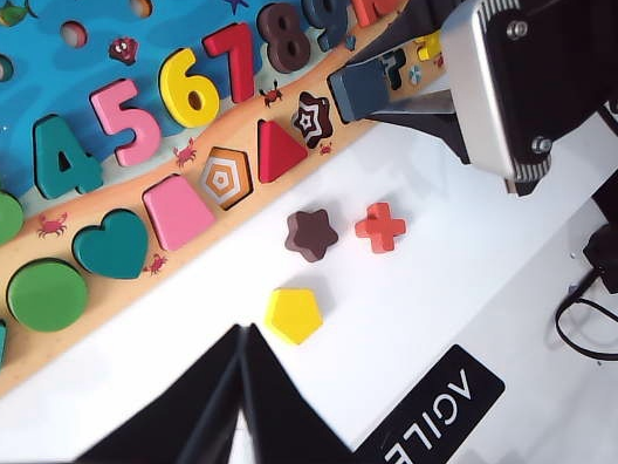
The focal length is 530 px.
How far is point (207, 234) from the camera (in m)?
0.307
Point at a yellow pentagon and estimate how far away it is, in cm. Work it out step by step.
Position in the image: (292, 316)
Endpoints: (266, 316), (320, 316)
Span in the image = 320 - 266 = 54 px
Physical span ≈ 3.5 cm
Distance = focal length * physical span / span in the image = 530 * 3.5 / 54 = 34.4 cm
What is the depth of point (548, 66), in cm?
20.4
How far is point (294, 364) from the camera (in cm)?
32.9
